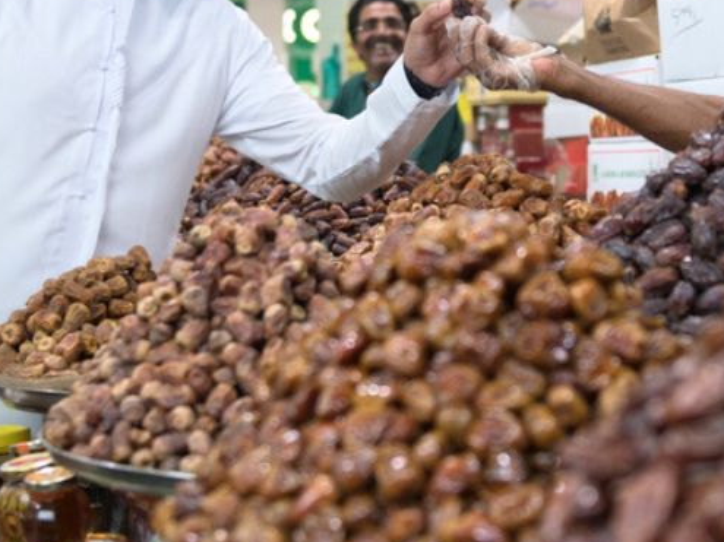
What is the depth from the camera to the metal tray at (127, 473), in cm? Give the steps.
Edge pixels: (46, 449), (191, 479)
Physical size parallel to the image plane ≈ 16.7 cm
Size in the image = √((191 − 46)² + (479 − 449)²) = 148 px
Focal length ≈ 1470 px
Distance from the camera = focal length × physical size ÷ size in the image = 1470 × 16.7 ÷ 148 = 165.9 cm
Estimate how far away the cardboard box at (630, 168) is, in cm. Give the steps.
Edge pixels: (587, 156), (673, 156)
Physical size parallel to the image plane ≈ 32.8 cm
Size in the image = 673 − 587 = 86 px
Distance from the camera = focal length × physical size ÷ size in the image = 1470 × 32.8 ÷ 86 = 560.7 cm
